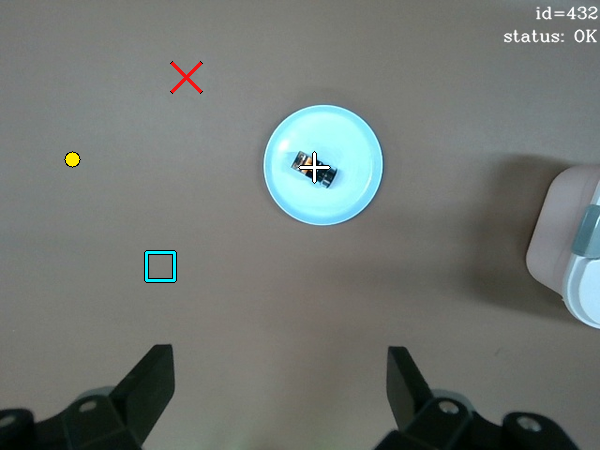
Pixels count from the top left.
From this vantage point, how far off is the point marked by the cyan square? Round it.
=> Depth: 0.62 m.
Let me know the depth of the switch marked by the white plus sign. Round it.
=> Maybe 0.55 m.
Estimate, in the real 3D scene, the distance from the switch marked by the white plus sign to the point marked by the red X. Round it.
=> 0.25 m
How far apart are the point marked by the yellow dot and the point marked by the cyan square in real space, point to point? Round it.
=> Looks like 0.23 m.
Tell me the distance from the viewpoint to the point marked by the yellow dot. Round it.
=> 0.59 m or so.
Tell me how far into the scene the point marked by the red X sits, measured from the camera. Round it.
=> It's roughly 0.57 m from the lens.
